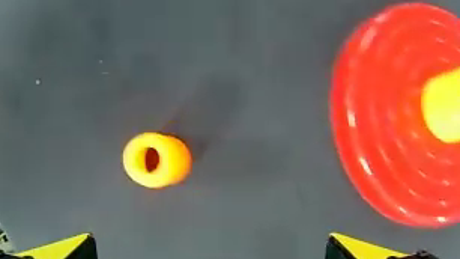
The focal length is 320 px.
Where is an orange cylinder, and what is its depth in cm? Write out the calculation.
Location: (155, 157)
Edges: (157, 133), (157, 187)
Span in pixels = 187 − 133 = 54 px
Physical span ≈ 2.7 cm
Distance from the camera = focal length × physical span / span in pixels = 320 × 2.7 / 54 = 16.0 cm
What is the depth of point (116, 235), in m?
0.20
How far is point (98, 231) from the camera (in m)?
0.21
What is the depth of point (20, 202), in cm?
20.9
